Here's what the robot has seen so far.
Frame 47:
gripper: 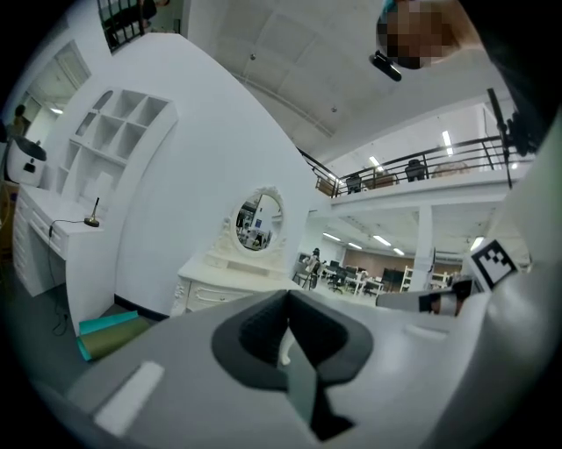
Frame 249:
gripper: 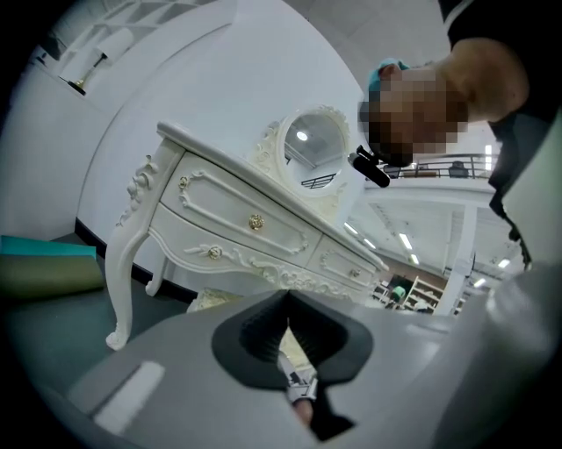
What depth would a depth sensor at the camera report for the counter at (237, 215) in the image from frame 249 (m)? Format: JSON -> {"answer_m": 0.26}
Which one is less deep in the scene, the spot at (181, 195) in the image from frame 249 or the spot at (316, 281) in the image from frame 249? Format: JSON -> {"answer": "spot at (181, 195) in the image from frame 249"}
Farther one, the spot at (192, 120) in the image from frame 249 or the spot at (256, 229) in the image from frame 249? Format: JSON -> {"answer": "spot at (192, 120) in the image from frame 249"}
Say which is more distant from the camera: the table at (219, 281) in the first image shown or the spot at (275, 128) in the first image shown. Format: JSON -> {"answer": "spot at (275, 128) in the first image shown"}
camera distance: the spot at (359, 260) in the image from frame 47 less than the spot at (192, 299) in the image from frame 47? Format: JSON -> {"answer": false}
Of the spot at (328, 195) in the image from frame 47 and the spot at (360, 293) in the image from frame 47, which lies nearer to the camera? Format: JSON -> {"answer": "spot at (328, 195) in the image from frame 47"}
